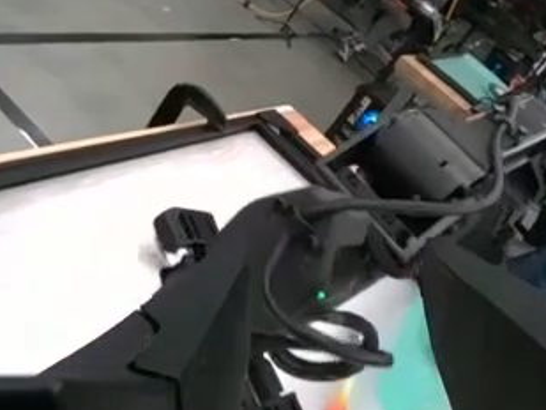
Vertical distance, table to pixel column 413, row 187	281 millimeters
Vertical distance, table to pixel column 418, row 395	38 millimeters
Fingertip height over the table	338 millimeters
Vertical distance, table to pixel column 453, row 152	308 millimeters
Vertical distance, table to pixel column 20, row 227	0 millimeters
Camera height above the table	395 millimeters
